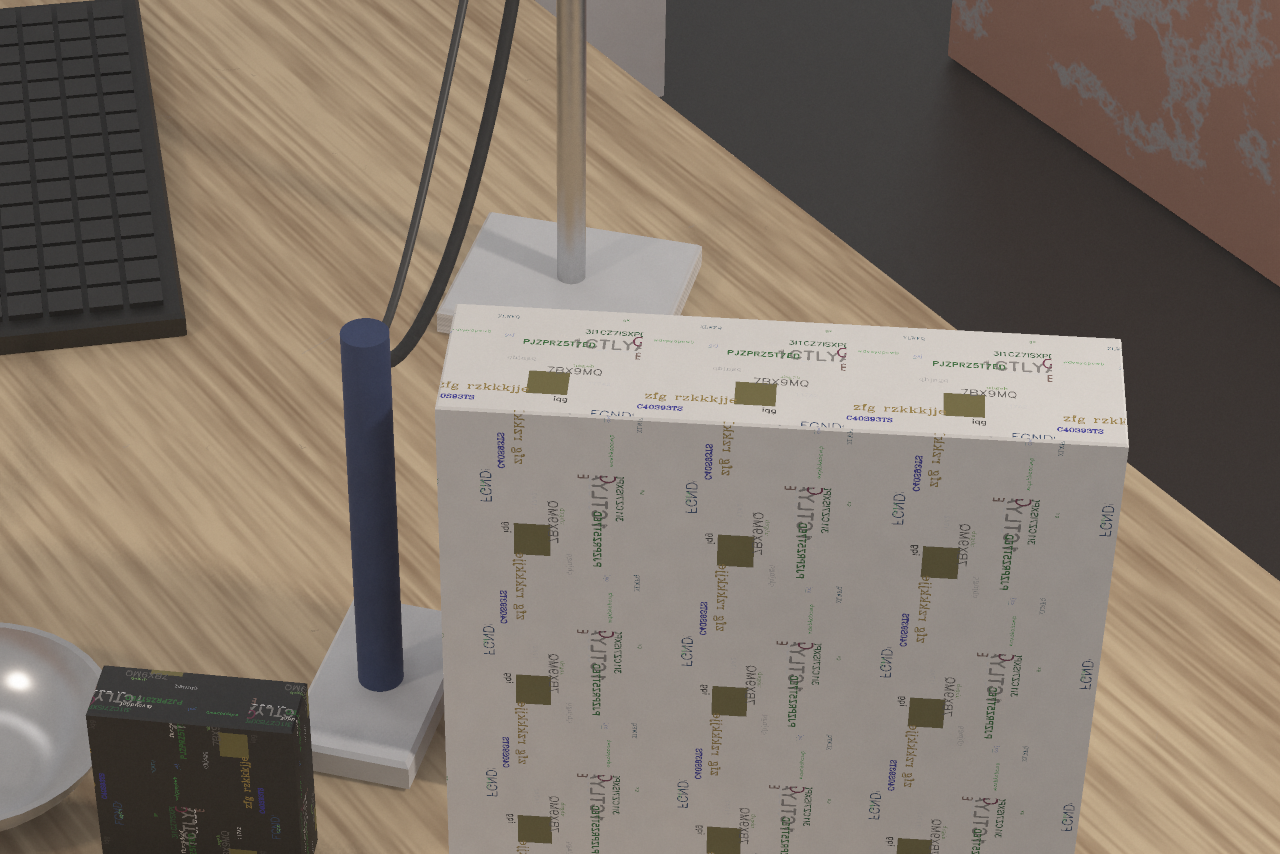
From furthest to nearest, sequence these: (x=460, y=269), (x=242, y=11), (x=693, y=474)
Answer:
(x=242, y=11) > (x=460, y=269) > (x=693, y=474)

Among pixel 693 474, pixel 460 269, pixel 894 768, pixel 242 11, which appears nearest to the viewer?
pixel 693 474

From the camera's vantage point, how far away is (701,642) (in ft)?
3.564

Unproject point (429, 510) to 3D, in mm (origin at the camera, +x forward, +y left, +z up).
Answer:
(1475, 94, -37)

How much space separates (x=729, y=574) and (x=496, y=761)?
0.119 metres

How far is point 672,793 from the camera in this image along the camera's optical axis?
3.707 feet

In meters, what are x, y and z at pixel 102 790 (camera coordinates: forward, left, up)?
(1.267, 0.207, -0.140)

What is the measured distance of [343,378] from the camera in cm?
126.5

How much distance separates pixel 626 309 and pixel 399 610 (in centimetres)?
28.2

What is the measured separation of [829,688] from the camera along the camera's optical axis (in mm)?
1095

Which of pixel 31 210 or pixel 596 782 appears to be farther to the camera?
pixel 31 210

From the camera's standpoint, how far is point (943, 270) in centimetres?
279.2

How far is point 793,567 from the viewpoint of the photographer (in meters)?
1.063

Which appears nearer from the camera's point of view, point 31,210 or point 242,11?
point 31,210

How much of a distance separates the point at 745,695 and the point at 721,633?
0.093 ft

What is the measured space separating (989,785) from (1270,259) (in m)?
1.725

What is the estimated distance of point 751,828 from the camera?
3.732ft

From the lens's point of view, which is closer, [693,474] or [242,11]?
[693,474]

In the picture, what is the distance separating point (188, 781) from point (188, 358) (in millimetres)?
349

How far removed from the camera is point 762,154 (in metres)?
2.929

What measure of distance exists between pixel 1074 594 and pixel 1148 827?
0.290m

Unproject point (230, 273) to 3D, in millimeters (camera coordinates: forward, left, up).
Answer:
(1617, 201, 75)

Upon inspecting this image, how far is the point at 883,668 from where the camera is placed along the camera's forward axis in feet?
3.568
